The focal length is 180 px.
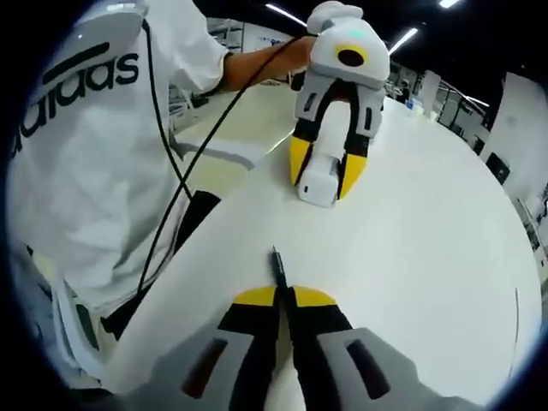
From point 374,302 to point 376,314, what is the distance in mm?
11

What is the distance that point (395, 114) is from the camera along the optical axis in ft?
2.148

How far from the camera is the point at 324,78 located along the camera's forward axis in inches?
6.11

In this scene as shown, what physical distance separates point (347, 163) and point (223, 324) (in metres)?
0.169

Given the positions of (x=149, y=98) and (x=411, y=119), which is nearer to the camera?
(x=149, y=98)

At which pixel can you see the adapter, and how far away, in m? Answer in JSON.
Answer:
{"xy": [318, 175], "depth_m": 0.172}

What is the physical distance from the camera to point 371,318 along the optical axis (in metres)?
0.113

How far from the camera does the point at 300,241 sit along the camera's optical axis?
0.525ft

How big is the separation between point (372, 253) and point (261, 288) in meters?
0.113

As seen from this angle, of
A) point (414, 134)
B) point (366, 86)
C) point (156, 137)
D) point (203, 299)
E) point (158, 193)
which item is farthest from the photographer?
point (414, 134)

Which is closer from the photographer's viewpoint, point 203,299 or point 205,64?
point 203,299

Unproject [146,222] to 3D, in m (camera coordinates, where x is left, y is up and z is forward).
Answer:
(0.204, -0.020, 0.212)

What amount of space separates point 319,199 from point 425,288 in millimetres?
151

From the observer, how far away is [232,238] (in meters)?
0.156

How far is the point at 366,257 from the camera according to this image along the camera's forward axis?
0.503 feet

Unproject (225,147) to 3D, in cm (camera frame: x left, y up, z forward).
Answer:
(14.4, 15.2, 41.3)

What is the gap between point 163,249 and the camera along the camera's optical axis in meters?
0.246

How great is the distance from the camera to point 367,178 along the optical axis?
9.40 inches
